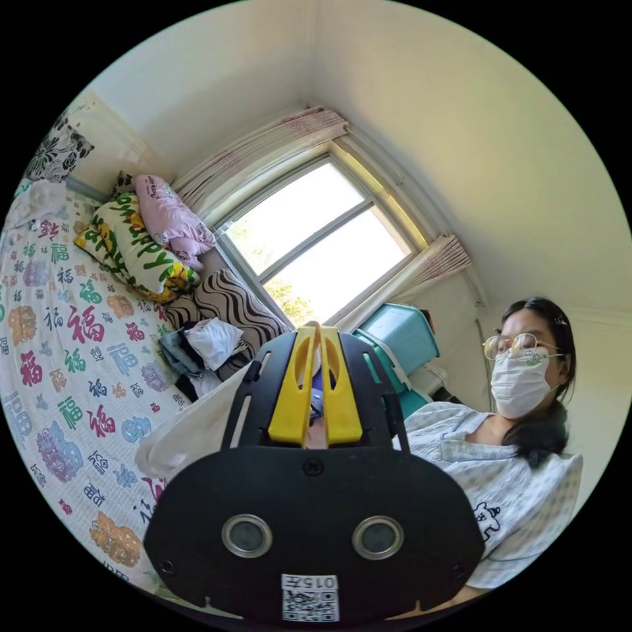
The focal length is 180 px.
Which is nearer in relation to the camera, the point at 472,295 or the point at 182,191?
the point at 182,191

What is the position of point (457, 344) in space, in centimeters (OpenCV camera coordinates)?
(129.8, 20.7, 143.7)

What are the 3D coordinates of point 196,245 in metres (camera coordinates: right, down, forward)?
(-0.796, -0.502, 0.983)

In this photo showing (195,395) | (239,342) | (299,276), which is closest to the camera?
(195,395)

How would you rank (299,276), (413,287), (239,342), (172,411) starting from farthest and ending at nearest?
(299,276), (413,287), (239,342), (172,411)

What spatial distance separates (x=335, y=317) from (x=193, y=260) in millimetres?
1160

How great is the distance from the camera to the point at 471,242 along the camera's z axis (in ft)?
3.738

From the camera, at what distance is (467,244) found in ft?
3.924

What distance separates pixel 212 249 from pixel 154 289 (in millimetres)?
567

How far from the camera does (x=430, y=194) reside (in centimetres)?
117.8

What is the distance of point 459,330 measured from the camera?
4.724 ft

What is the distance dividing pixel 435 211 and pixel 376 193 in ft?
1.868

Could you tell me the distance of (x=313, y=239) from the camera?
1.459 m

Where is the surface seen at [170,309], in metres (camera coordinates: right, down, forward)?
(-0.952, -0.086, 0.952)

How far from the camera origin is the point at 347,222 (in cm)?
147.8

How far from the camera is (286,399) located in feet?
0.242

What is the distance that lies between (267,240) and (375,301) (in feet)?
3.377

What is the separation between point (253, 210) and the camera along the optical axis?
1.425 meters

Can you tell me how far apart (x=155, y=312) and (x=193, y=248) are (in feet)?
1.523

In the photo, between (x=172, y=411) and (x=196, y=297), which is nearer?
(x=172, y=411)

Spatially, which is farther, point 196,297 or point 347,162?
point 347,162

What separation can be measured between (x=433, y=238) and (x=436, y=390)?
4.094ft

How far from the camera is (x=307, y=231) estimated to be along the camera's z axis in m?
1.481
